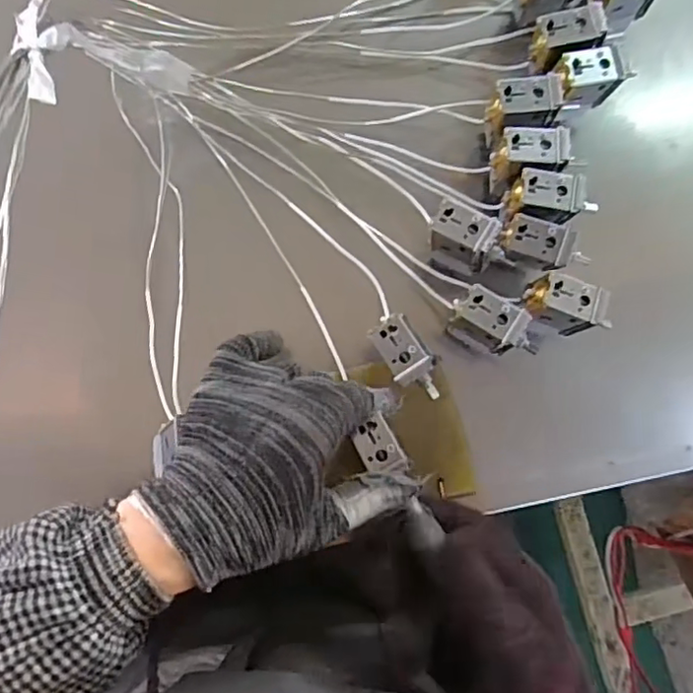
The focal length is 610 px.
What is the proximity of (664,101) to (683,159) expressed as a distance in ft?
0.17

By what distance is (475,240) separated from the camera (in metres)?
0.37

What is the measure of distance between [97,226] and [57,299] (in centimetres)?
6.2

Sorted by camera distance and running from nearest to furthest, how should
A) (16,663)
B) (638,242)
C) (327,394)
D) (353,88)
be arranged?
(16,663) → (327,394) → (353,88) → (638,242)

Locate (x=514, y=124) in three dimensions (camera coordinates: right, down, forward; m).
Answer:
(0.104, -0.139, 0.390)

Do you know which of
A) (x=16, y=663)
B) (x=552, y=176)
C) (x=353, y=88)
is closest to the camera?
(x=16, y=663)

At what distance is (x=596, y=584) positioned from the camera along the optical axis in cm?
104.9

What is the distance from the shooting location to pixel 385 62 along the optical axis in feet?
1.46

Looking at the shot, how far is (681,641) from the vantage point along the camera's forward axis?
1.19m

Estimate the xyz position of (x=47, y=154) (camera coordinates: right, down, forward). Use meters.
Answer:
(-0.209, -0.134, 0.418)

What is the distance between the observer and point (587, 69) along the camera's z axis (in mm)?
389

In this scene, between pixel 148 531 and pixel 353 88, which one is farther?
pixel 353 88

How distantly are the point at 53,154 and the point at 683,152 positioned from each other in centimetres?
50.3

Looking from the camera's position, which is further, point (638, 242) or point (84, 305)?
point (638, 242)

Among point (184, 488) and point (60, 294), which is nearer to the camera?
point (184, 488)

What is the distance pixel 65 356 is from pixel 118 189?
0.13 metres

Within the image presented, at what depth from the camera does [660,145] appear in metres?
0.55

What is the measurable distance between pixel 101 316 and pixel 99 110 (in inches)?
5.87

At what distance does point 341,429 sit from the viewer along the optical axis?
0.31m

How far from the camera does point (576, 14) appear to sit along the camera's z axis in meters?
0.39

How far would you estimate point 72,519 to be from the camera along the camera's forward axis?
29.2cm

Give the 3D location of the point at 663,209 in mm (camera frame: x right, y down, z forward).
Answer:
(282, -122, 562)
